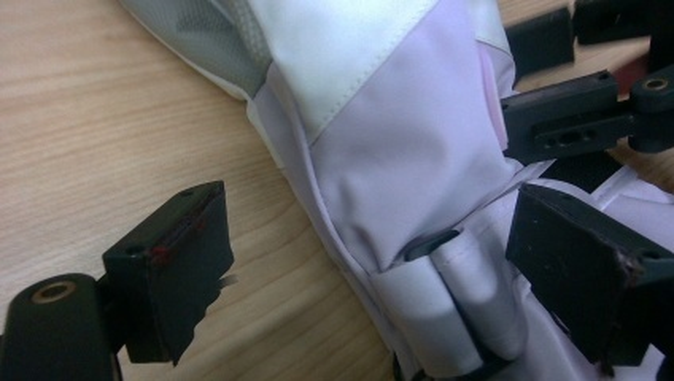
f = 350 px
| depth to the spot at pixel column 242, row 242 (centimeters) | 12 |
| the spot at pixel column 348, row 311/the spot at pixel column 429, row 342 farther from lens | spot at pixel column 348, row 311 |
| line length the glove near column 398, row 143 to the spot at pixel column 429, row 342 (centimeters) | 6 |
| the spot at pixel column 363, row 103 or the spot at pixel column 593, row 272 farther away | spot at pixel column 363, row 103 |
